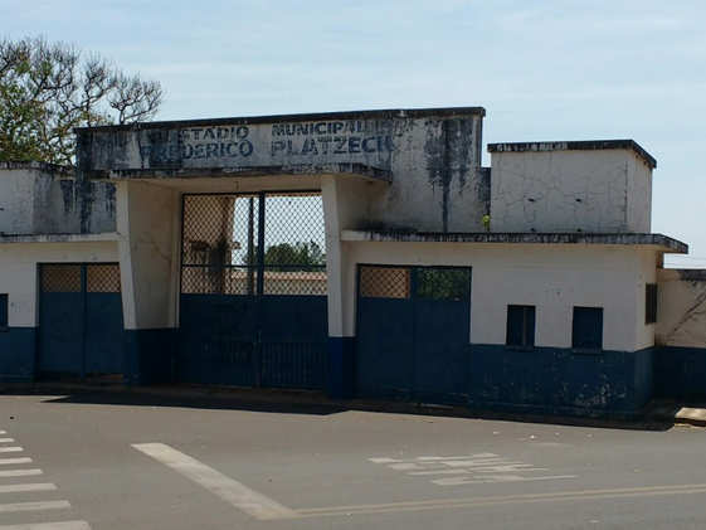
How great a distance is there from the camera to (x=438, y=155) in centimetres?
1889

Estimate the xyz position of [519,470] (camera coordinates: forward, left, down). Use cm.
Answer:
(1185, -194, 240)

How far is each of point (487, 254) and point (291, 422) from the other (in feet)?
15.4

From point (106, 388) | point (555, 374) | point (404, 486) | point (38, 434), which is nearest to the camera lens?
point (404, 486)

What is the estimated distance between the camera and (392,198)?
19327 millimetres

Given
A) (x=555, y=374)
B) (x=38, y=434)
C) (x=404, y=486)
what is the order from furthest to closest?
(x=555, y=374)
(x=38, y=434)
(x=404, y=486)

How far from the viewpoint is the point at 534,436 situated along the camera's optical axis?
49.7ft

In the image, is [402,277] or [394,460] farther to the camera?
[402,277]

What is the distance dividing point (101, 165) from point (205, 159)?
8.72 feet

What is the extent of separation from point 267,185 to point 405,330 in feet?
13.1

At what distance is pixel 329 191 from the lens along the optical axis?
18.4m

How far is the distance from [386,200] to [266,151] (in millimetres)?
2665

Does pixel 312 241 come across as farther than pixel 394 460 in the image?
Yes

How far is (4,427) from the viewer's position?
14765mm

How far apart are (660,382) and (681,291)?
1.75m

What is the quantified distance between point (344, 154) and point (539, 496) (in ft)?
34.9

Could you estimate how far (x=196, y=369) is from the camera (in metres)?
21.0

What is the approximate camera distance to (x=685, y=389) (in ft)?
62.3

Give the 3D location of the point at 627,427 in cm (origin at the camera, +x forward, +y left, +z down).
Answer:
(1645, -442, 262)

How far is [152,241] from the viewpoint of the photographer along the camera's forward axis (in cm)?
2068

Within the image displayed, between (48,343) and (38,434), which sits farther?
(48,343)

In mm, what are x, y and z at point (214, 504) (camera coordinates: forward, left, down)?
(9501, 1318, 2277)

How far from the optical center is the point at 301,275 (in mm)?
20020
